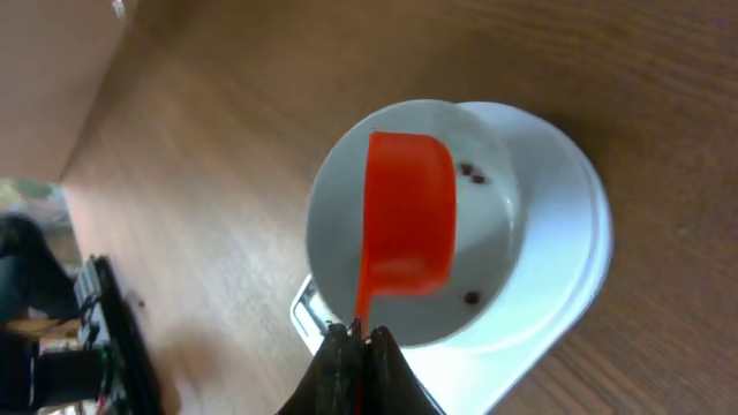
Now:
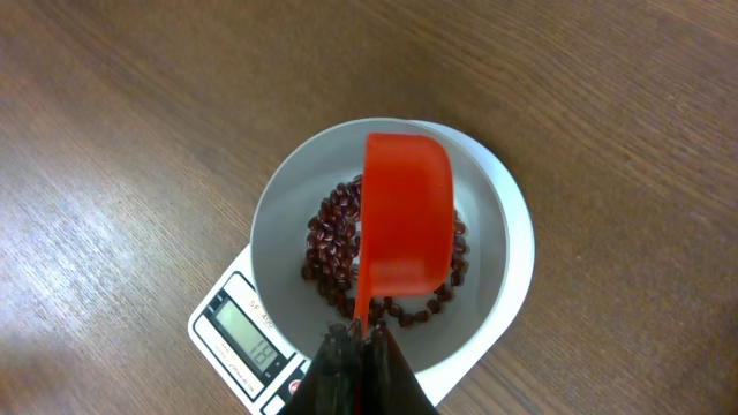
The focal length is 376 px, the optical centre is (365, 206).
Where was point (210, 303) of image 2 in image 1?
[304, 293]
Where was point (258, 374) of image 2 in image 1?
hidden
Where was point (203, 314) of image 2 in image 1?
[300, 301]
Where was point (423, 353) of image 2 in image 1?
[452, 326]
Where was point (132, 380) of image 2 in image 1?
[258, 357]
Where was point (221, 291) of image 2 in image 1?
[310, 283]
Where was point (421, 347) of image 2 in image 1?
[455, 322]
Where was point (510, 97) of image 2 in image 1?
[580, 59]
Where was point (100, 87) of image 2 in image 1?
[238, 128]
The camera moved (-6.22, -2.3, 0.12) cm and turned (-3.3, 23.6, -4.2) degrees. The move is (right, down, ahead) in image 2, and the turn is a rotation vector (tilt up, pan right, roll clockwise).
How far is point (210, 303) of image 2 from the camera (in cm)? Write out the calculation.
In image 1: (304, 293)
Lens distortion: small
Corrected for the turn = (304, 293) rotated by (3.3, -23.6, 4.2) degrees = (118, 272)
Parallax in x = 118 − 210 = -92 px
Pixels from centre = 118 − 365 = -247 px
Depth = (focal length × move right − pixels from centre × move ahead) ÷ parallax = (376 × (-6.22) − (-247) × 0.12) ÷ (-92) = (-2338.72 − (-29.64)) ÷ (-92) = -2309.08 ÷ (-92) = 25.1 cm
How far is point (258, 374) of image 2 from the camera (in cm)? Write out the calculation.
In image 1: hidden, so can't triangulate
Depth by eye ≈ 24.0 cm
